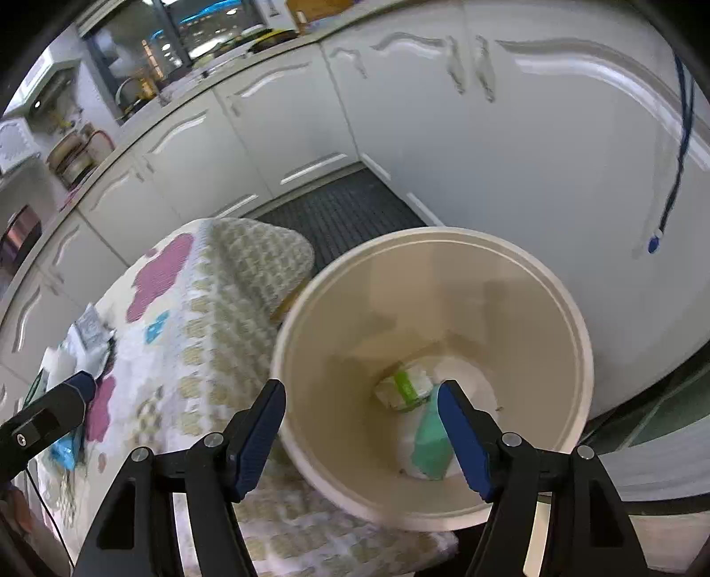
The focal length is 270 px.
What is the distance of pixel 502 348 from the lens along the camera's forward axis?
320 millimetres

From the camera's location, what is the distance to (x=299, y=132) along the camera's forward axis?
100.2 centimetres

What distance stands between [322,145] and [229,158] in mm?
433

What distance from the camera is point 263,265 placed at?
0.41 meters

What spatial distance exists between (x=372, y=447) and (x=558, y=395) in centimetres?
26.3

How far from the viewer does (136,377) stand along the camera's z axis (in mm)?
179

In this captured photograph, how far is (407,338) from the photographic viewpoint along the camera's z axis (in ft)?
1.28

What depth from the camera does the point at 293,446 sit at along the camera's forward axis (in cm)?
18.0

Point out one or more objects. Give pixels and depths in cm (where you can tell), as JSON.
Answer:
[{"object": "cream waste bin", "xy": [444, 275], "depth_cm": 29.6}, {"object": "dark floor mat", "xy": [337, 213], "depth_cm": 108.2}, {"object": "teal packet", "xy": [431, 440]}, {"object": "patterned cloth", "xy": [213, 320], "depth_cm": 20.3}]

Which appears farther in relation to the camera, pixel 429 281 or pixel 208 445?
pixel 429 281

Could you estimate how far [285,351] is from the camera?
23.2cm

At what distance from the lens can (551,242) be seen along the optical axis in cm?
32.3

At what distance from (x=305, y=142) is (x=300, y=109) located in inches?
6.73

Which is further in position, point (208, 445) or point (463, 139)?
point (463, 139)

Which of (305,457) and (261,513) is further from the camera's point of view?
(305,457)

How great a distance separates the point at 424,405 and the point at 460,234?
0.27m

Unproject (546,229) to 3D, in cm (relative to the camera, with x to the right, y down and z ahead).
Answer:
(28.0, -12.6, 32.1)

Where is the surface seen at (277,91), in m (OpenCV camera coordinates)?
(-0.333, -0.925, 0.818)
